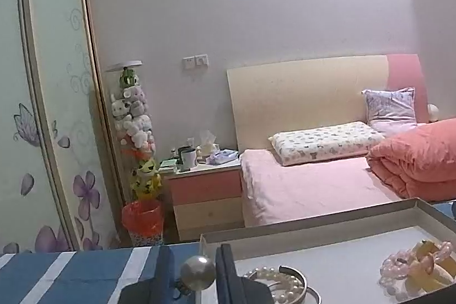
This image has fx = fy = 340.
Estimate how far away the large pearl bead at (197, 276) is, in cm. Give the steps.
Actual size ≈ 1.3 cm
Edges: (197, 255), (197, 292)
Size in pixels = 292 − 255 = 37 px
Depth = focal length × actual size / size in pixels = 340 × 1.3 / 37 = 11.9 cm
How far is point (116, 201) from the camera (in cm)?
229.2
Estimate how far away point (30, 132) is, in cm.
137.5
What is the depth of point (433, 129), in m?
1.173
